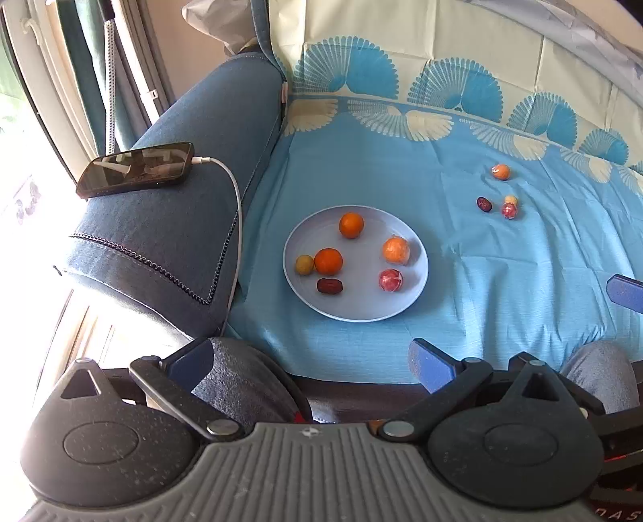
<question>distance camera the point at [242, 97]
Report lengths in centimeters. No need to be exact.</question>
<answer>It's about 49 centimeters away.</answer>
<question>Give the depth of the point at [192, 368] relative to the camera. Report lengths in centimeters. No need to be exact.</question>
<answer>11 centimeters or so.</answer>
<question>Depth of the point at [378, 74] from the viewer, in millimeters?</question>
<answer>Looks like 618 millimeters.</answer>
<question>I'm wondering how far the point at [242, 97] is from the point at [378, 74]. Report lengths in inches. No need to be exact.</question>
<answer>About 14 inches.</answer>
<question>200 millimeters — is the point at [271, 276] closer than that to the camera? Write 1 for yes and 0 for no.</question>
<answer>0</answer>
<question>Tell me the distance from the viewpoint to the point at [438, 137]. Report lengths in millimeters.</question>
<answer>The point at [438, 137] sits about 620 millimeters away.</answer>
